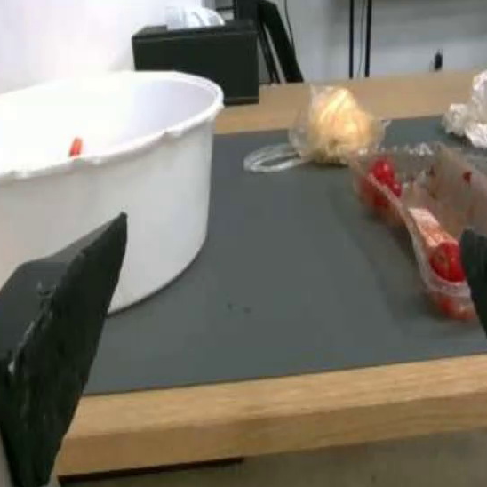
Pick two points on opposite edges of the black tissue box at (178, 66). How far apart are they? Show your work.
Actual size ≈ 19.2 cm
Opposite edges: (136, 69), (258, 61)
Apparent size = √((258 − 136)² + (69 − 61)²) = 122 px
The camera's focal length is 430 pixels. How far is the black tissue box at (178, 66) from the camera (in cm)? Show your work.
Depth = focal length × actual size ÷ apparent size = 430 × 19.2 ÷ 122 = 67.7 cm
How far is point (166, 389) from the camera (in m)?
0.25
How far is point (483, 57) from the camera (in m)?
3.07
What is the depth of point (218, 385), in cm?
25.1
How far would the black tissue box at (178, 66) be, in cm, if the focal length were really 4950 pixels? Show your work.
Depth = focal length × actual size ÷ apparent size = 4950 × 19.2 ÷ 122 = 779.0 cm
